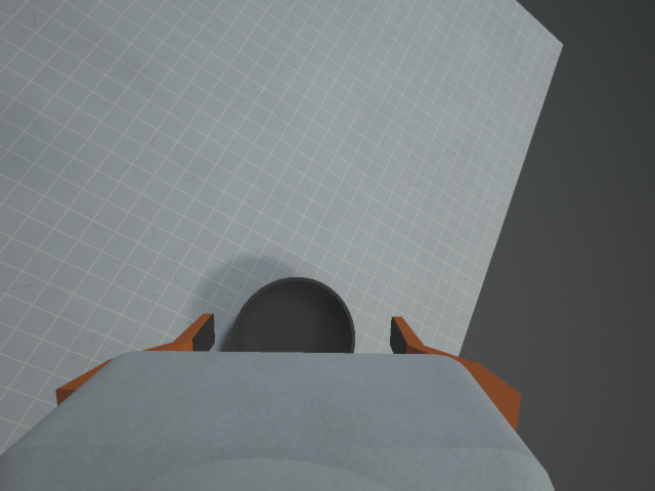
Input: The gripper must shift which way to line up with the bowl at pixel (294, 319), left or right?
Output: left
Input: The gripper must shift which way to line up with the spot at pixel (298, 246), left or right?
Output: left
Input: The gripper must shift which way to line up with the spot at pixel (155, 126), left or right?
Output: left
Input: Given the gripper's current pointing direction, how far ahead of the fingertips is the spot at pixel (318, 261)? A rough figure will do.
Output: 15cm
Input: Looking at this photo, what's the depth of the bowl? A rough figure will do.
Output: 29cm
Input: How far in the gripper's pointing direction does the spot at pixel (298, 246) lie beyond the fingertips? A rough figure will do.
Output: 15cm
Input: The spot at pixel (155, 126) — how far ahead of the fingertips along the approach axis? A rough figure will do.
Output: 14cm
